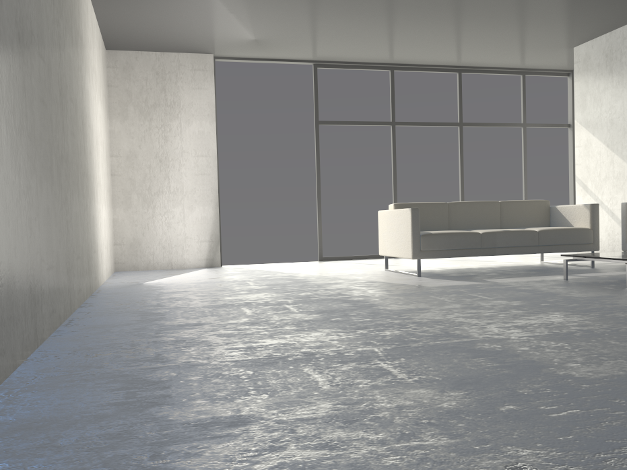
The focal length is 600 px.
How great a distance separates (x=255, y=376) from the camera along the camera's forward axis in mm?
1917

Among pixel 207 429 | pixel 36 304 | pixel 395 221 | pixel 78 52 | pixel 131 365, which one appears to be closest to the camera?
pixel 207 429

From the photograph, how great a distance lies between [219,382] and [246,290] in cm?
260

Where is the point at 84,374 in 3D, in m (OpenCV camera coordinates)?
(-0.77, 0.47, 1.99)

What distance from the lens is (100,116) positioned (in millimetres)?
5751

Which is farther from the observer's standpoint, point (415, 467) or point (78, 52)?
point (78, 52)

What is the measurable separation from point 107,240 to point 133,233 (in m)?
0.84

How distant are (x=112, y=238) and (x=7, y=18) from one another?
15.1ft

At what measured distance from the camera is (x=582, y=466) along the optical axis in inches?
45.5

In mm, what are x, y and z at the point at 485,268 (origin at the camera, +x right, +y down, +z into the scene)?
(1672, 324, 5806)

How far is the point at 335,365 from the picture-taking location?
6.67 feet

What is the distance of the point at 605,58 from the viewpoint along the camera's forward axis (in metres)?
6.73

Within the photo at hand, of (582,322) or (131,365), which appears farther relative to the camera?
(582,322)

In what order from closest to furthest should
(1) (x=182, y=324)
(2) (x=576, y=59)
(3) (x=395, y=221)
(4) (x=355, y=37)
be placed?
(1) (x=182, y=324)
(3) (x=395, y=221)
(4) (x=355, y=37)
(2) (x=576, y=59)

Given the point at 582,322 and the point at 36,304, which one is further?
the point at 582,322

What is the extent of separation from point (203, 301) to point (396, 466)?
2.80 metres

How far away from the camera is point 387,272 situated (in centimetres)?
566

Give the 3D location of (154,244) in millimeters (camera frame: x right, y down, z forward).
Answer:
(-1832, 114, 6864)

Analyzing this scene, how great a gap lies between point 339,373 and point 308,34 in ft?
16.9

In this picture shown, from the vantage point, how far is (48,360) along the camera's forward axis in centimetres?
223

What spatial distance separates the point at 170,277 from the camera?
230 inches

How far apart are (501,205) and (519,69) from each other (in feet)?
10.0

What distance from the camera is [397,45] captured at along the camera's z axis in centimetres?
691
